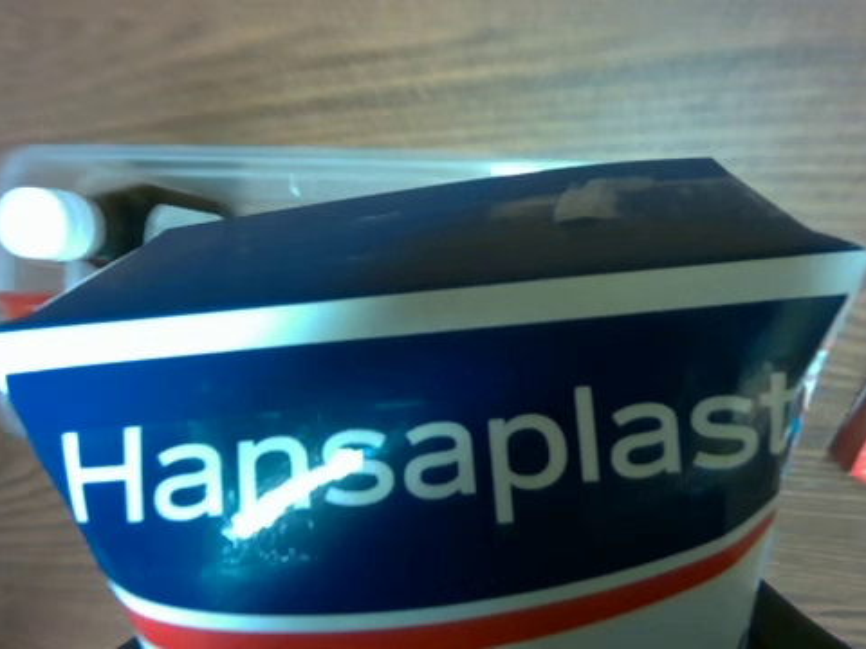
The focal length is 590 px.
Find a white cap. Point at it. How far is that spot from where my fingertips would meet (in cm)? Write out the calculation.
Where the fingertips would meet: pixel (484, 537), depth ≈ 9.5 cm
White cap: pixel (47, 222), depth ≈ 24.0 cm
Ahead = object depth - fingertip depth = 24.0 - 9.5 = 14.5 cm
Right of the fingertips ≈ -18.1 cm
Down from the fingertips ≈ -7.6 cm
Total distance = √(ahead² + right² + down²) = √(14.5² + (-18.1)² + (-7.6)²) = 24.4 cm
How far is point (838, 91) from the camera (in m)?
0.288
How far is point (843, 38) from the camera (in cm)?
28.6
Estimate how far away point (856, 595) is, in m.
0.299
